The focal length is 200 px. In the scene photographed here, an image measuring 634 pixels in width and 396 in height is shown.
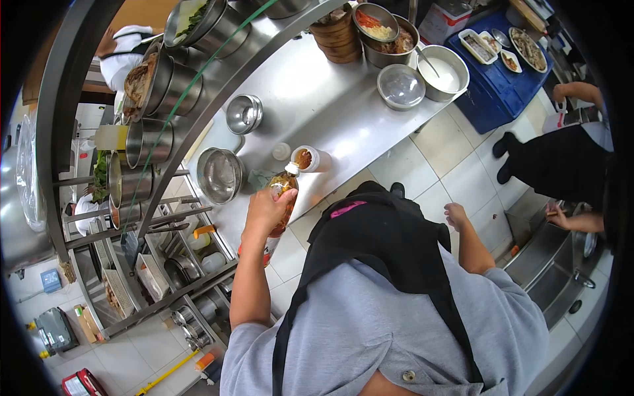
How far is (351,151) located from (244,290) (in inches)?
20.56

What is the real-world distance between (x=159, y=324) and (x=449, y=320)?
175.1cm

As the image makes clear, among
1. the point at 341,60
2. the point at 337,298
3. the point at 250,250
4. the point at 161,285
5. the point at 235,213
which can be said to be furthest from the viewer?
the point at 161,285

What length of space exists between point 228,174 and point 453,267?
790 millimetres

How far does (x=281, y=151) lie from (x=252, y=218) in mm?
337

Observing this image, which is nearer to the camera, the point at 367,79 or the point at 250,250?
the point at 250,250

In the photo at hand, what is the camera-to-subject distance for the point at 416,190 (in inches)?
51.04

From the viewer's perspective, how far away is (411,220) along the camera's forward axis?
347 mm

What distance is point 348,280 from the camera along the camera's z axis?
0.879 feet

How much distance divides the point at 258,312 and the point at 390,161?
49.81 inches

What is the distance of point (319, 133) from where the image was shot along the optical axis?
0.677m

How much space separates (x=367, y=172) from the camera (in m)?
1.391

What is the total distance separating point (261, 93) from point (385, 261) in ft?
2.478

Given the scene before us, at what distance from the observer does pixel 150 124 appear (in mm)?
306

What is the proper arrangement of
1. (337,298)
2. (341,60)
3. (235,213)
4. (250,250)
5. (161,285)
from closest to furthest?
(337,298)
(250,250)
(341,60)
(235,213)
(161,285)

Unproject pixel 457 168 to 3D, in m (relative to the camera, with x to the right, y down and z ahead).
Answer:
(1.083, -0.254, 1.183)

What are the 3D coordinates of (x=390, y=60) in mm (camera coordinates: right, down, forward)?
(271, -482, 517)

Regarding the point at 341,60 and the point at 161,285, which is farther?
the point at 161,285

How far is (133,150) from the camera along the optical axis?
346 mm

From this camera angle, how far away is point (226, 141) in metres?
0.783

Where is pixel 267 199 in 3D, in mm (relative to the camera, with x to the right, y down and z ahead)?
(-94, -8, 446)

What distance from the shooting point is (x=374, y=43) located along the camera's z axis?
0.461 m
